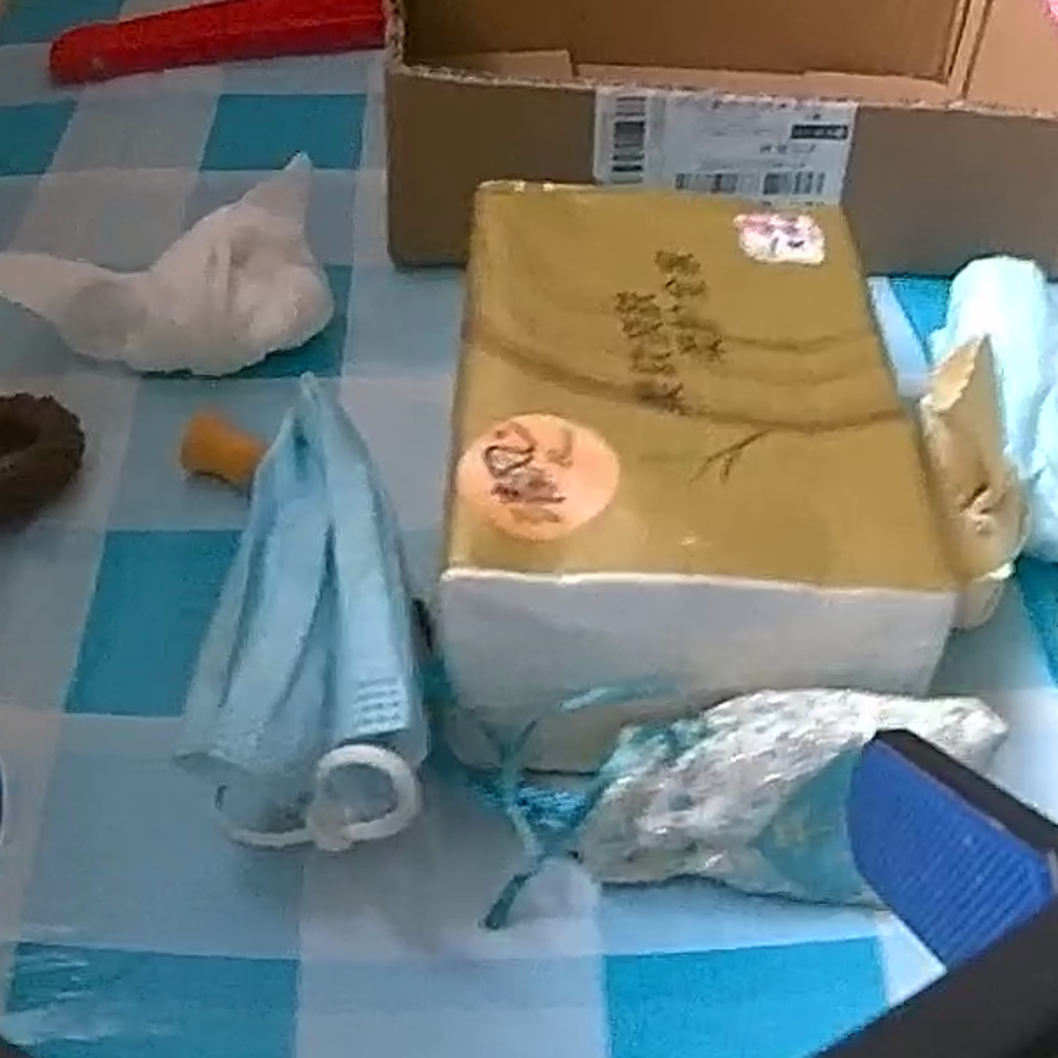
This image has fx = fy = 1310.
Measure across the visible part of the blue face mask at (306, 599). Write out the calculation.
Actual size ≈ 9.2 cm
Edge pixels: (298, 846), (315, 380)
Apparent size = √((315 - 298)² + (846 - 380)²) = 466 px
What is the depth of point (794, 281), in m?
0.28
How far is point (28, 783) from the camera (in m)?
0.26
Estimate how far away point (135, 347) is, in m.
0.34
